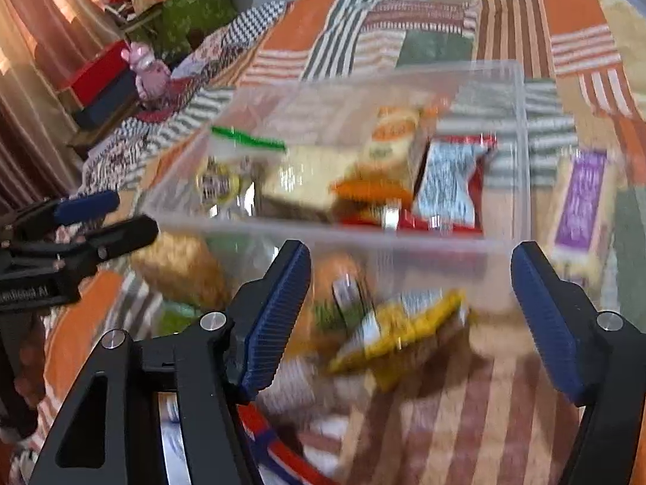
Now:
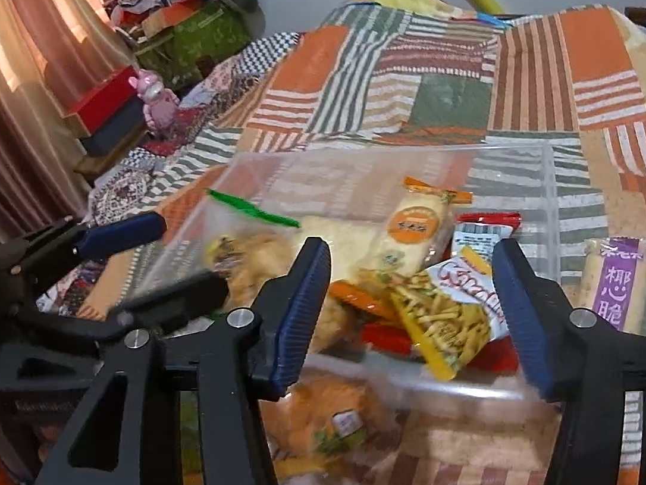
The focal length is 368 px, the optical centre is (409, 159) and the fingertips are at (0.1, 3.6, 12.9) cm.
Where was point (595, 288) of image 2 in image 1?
[566, 187]
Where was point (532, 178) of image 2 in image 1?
[508, 109]
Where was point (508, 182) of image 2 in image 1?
[487, 113]
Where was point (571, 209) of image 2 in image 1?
[544, 129]
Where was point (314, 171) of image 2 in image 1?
[308, 109]
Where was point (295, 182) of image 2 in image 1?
[290, 120]
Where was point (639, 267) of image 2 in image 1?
[607, 171]
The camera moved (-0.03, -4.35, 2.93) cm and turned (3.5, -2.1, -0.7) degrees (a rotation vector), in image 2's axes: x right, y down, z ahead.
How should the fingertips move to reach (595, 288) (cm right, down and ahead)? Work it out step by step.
In image 1: (566, 187)
Lens distortion: too large to triangulate
Depth by eye ≈ 18.8 cm
Right of the camera ≈ 11.0 cm
Down from the camera ≈ 7.6 cm
From the fingertips = (right, down, depth) - fingertips = (11.0, 7.6, 18.8) - (0.1, 3.6, 12.9) = (10.9, 4.0, 5.9) cm
Between the fingers? no
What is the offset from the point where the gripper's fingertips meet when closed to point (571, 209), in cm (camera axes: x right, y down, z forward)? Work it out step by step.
In image 1: (544, 129)
Lens distortion: too large to triangulate
Depth by eye ≈ 26.3 cm
Right of the camera ≈ 12.6 cm
Down from the camera ≈ 3.8 cm
From the fingertips = (right, down, depth) - fingertips = (12.6, 3.8, 26.3) - (0.1, 3.6, 12.9) = (12.5, 0.2, 13.4) cm
Between the fingers? no
